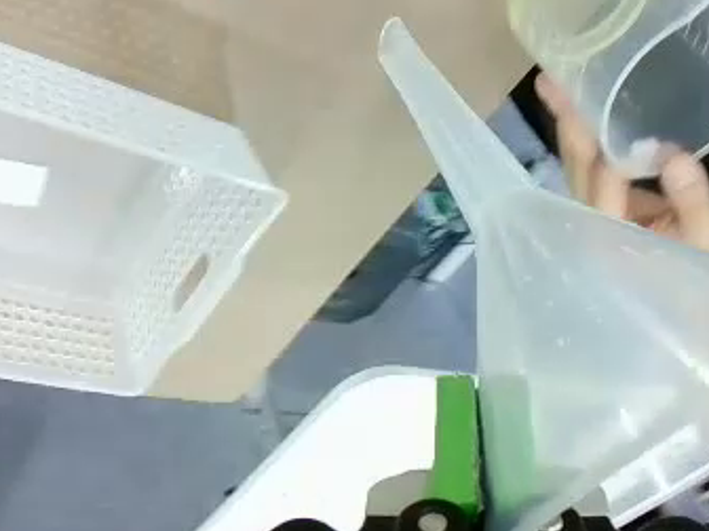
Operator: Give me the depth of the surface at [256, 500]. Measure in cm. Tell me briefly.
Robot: Looking through the camera, the surface at [256, 500] is about 94.9 centimetres away.
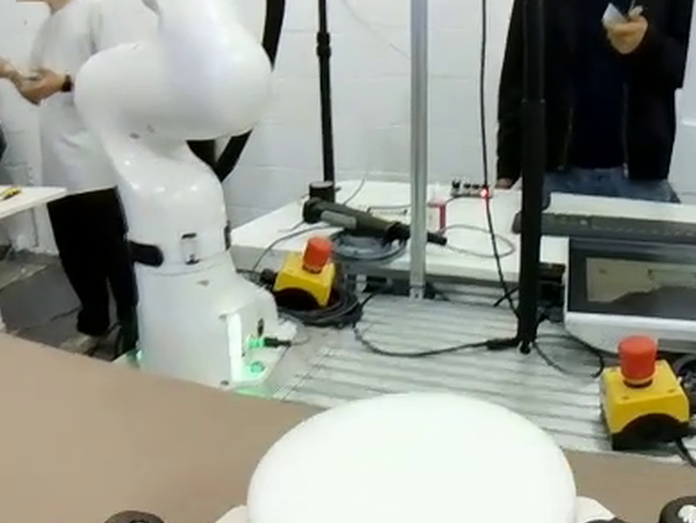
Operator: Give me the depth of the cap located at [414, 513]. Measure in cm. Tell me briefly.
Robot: Looking through the camera, the cap located at [414, 513] is about 8.2 centimetres away.
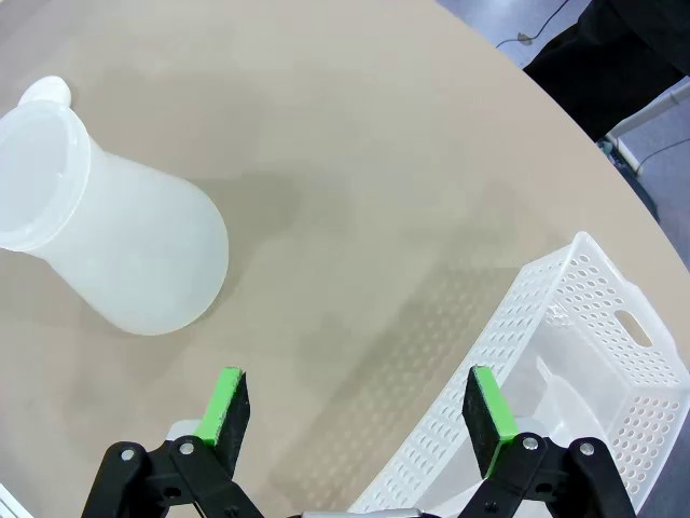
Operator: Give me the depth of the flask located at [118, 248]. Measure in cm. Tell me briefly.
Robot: Looking through the camera, the flask located at [118, 248] is about 13.0 centimetres away.
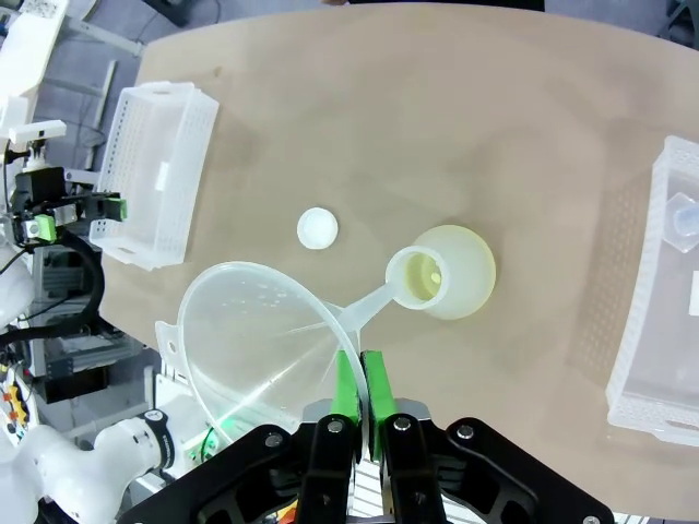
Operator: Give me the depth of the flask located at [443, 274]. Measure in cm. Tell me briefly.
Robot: Looking through the camera, the flask located at [443, 274] is about 28.4 centimetres away.
